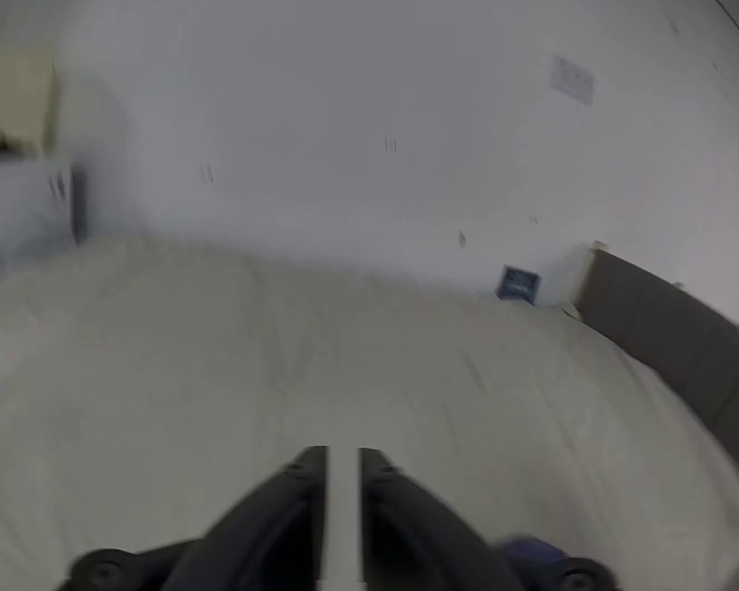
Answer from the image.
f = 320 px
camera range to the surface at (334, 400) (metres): 0.439
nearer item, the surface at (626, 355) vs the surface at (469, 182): surface at (626, 355)
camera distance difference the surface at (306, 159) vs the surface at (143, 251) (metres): 0.212
